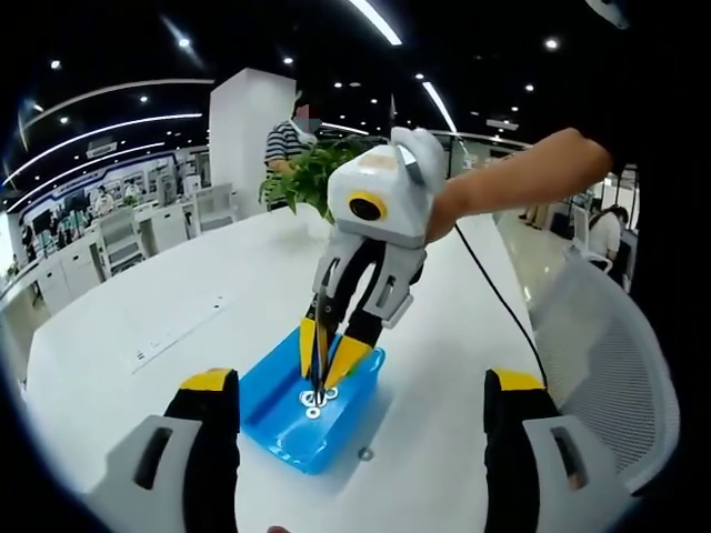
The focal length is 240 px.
- the stray washer at (363, 453) or point (371, 408) in front: stray washer at (363, 453)
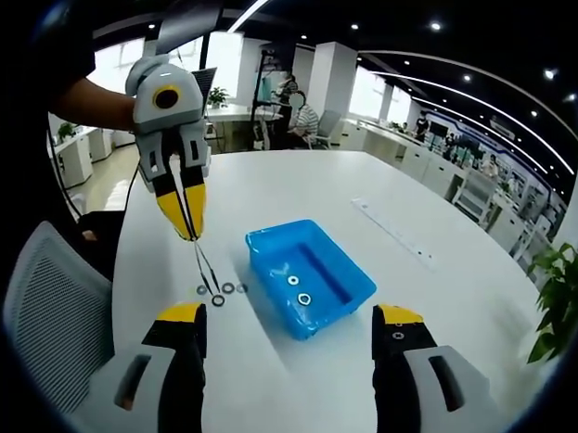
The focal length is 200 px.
- the tweezers at (205, 265) or point (246, 78) in front: tweezers at (205, 265)
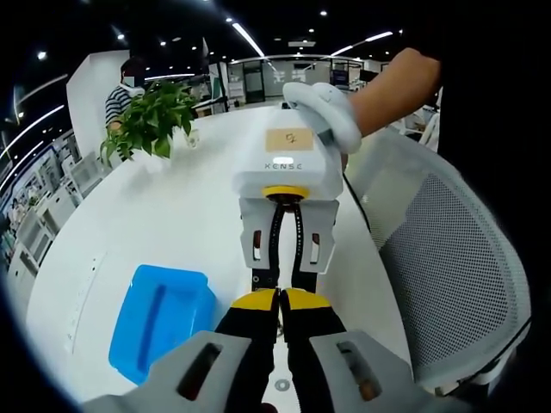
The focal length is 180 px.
- point (414, 103) or point (318, 132) in front: point (318, 132)
